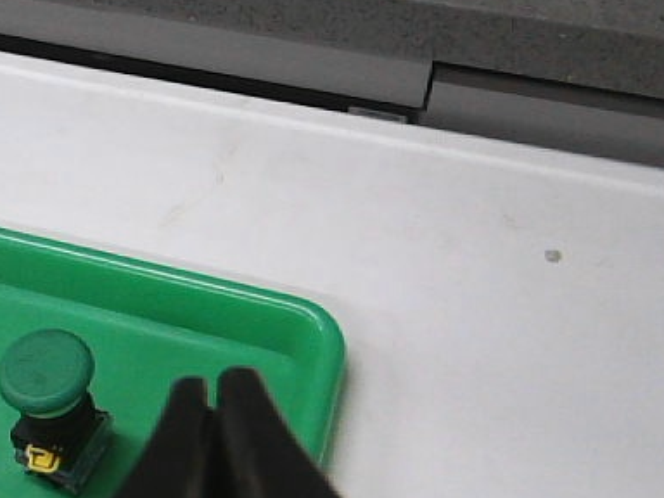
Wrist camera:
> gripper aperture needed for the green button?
3.6 cm
